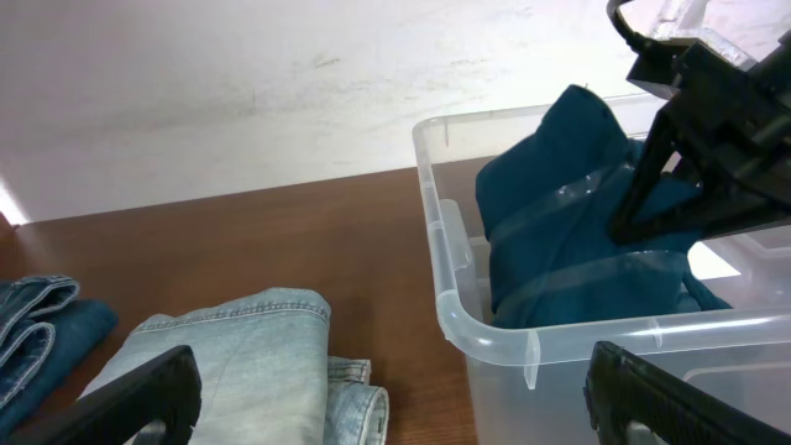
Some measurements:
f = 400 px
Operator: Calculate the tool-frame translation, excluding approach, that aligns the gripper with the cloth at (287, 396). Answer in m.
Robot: left by 0.066 meters / down by 0.129 meters
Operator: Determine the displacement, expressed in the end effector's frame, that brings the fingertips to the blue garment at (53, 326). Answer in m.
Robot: left by 0.260 meters / down by 0.131 meters / forward by 0.165 meters
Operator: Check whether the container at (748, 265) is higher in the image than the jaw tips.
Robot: yes
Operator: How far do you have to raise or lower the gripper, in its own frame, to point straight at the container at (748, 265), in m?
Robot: down by 0.113 meters
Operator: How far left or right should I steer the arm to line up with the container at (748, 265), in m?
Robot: right by 0.307 meters
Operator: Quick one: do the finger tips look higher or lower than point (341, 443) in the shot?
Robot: higher
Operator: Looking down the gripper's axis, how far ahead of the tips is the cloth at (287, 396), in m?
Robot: 0.101 meters
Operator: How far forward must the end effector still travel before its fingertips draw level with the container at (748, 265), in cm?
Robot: 22.6 centimeters
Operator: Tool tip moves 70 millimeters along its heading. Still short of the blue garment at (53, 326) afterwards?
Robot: yes
